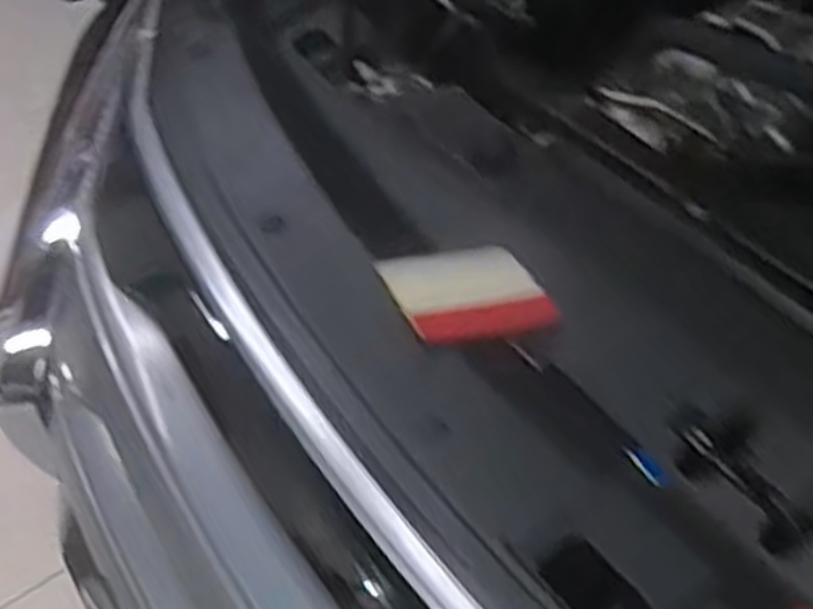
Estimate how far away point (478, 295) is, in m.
0.65
